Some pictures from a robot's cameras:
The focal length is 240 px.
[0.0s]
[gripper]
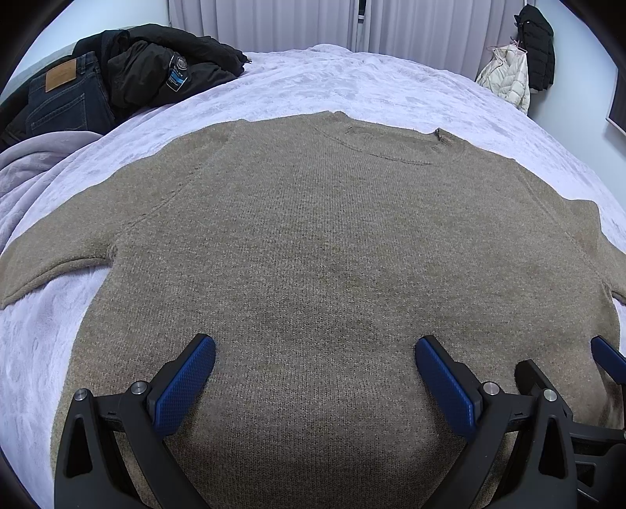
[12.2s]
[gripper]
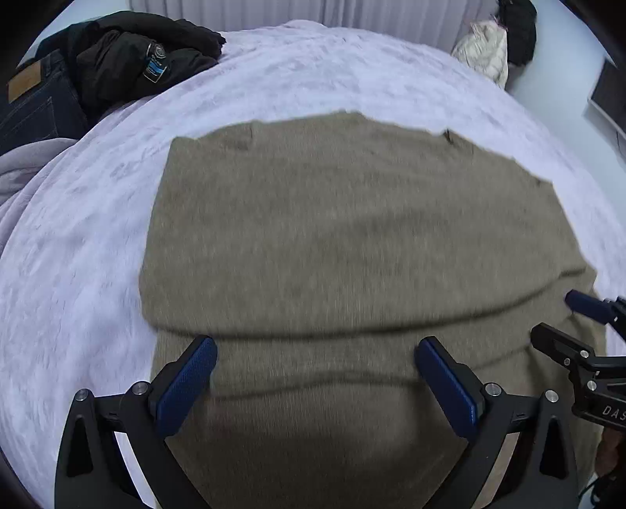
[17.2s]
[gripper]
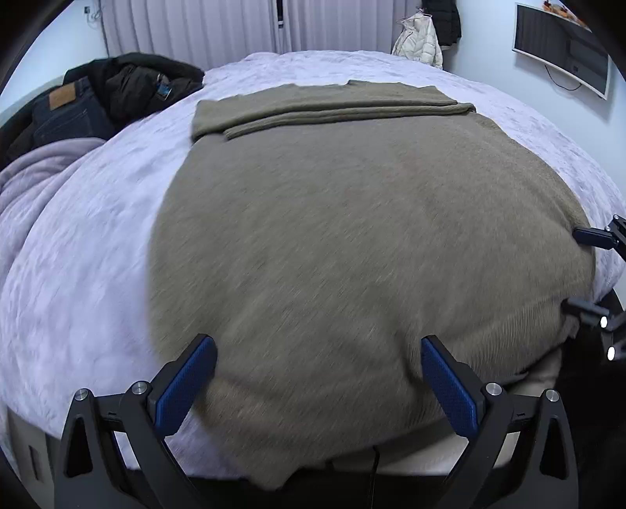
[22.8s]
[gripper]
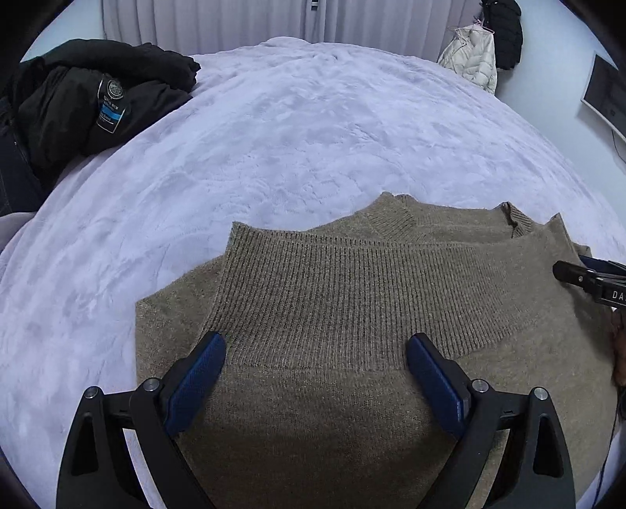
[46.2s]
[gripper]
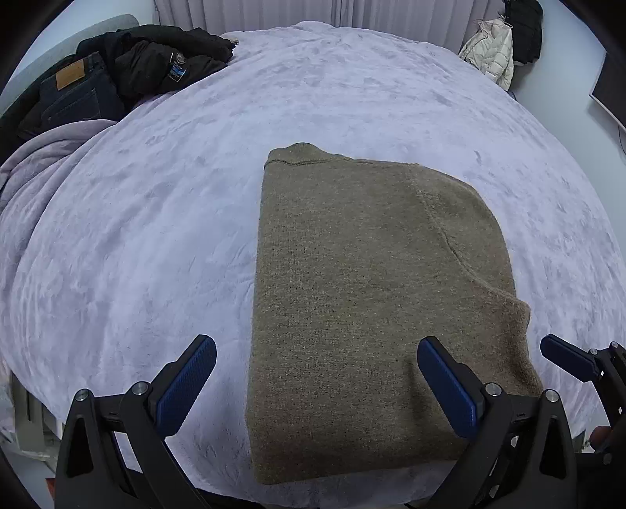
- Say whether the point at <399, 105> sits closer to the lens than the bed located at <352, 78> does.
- yes
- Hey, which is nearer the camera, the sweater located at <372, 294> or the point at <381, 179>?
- the sweater located at <372, 294>
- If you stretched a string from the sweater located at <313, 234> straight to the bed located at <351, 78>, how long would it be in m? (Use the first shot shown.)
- 0.462 m
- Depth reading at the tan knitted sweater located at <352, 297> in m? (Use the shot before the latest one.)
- 0.117 m
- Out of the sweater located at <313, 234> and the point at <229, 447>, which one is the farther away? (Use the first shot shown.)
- the sweater located at <313, 234>
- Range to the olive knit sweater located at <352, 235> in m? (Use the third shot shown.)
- 0.121 m
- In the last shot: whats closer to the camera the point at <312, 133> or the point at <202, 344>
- the point at <202, 344>
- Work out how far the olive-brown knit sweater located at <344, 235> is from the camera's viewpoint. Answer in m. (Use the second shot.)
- 0.134 m
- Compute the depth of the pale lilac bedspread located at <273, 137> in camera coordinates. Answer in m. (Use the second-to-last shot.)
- 0.201 m
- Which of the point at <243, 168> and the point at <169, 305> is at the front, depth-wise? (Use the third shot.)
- the point at <169, 305>
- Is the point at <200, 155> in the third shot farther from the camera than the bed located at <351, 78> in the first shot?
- no
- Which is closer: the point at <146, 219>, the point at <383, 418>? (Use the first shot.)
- the point at <383, 418>
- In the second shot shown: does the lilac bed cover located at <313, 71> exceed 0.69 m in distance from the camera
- no
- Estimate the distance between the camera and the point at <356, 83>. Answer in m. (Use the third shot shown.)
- 0.370 m
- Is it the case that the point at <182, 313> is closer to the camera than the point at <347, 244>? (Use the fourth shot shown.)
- yes
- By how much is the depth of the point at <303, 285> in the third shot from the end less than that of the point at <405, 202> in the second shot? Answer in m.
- 0.048 m
